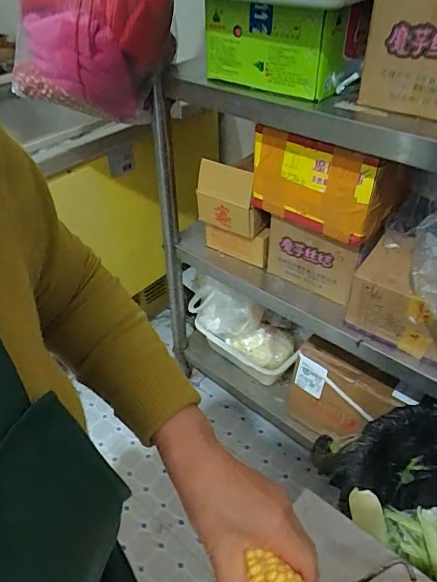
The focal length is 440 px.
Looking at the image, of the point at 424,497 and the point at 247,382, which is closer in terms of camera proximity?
the point at 424,497

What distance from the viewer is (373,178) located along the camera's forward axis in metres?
0.808

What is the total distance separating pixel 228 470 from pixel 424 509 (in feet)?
2.959

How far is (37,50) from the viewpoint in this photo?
0.830 metres

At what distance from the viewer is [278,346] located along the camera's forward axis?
1.411m

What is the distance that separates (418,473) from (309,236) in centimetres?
56.6

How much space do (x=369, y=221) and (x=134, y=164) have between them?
68.5 centimetres

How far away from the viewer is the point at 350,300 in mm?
938

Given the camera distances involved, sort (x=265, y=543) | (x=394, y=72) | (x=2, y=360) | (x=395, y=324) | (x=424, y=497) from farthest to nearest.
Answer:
(x=424, y=497) → (x=395, y=324) → (x=394, y=72) → (x=265, y=543) → (x=2, y=360)

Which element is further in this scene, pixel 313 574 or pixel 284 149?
pixel 284 149

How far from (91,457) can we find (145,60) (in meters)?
0.809

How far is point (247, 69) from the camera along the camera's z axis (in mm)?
832

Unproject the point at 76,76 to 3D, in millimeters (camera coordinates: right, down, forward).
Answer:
(-270, -408, 840)

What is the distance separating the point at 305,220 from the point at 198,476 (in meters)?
0.696

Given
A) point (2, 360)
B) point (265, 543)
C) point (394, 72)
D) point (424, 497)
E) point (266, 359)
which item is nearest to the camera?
point (2, 360)

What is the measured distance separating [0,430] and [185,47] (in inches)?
37.73

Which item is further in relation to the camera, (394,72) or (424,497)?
(424,497)

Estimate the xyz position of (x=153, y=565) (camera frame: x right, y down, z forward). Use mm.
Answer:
(-170, 716, 1149)

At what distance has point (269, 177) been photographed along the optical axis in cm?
94.0

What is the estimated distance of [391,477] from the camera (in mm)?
969

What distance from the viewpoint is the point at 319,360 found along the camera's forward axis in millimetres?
1124

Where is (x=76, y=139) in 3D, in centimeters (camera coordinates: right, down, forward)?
(-39.3, -41.9, 122.4)

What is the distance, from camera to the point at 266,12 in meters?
0.736
